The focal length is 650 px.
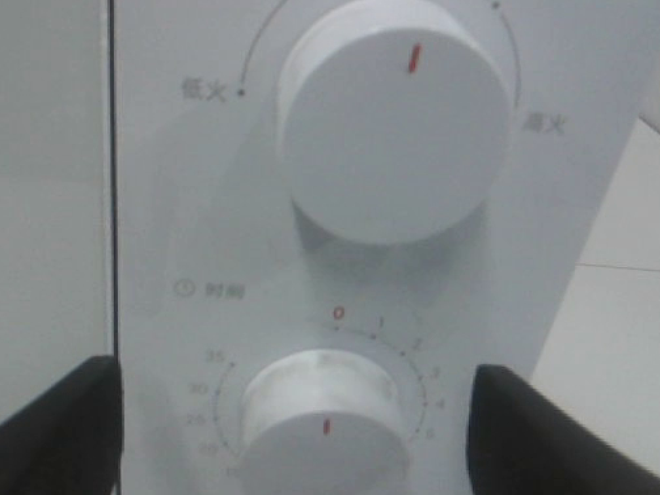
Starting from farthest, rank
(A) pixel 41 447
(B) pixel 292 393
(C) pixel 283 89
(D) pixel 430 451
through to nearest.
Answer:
(D) pixel 430 451 → (B) pixel 292 393 → (C) pixel 283 89 → (A) pixel 41 447

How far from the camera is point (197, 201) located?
0.396 ft

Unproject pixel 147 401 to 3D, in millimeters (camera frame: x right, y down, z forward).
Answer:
(-40, 34, 144)

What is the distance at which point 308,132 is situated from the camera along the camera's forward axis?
0.10 meters

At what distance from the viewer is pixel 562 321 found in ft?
1.27

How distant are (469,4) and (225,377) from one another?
0.292 ft

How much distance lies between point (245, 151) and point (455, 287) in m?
0.05

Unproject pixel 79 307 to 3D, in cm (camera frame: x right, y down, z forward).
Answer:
(-5.0, 1.2, 13.1)

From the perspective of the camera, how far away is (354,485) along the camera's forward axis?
5.54 inches

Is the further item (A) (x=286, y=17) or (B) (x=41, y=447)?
(A) (x=286, y=17)

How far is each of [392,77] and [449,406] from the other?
0.282ft

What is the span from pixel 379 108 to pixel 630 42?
0.157 feet

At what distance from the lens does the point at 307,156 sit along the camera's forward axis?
0.332 feet

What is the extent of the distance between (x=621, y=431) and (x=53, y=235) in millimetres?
288

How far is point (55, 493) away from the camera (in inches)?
3.38

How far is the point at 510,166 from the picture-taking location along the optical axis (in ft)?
0.40

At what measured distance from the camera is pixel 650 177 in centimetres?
59.5

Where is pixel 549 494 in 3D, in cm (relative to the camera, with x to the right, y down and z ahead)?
(3.1, 3.4, 9.4)

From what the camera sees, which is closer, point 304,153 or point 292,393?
point 304,153

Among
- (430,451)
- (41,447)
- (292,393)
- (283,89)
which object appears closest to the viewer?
(41,447)

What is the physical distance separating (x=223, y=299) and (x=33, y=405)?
0.151 ft

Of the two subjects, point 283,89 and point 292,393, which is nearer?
point 283,89

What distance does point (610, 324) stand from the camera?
1.297ft
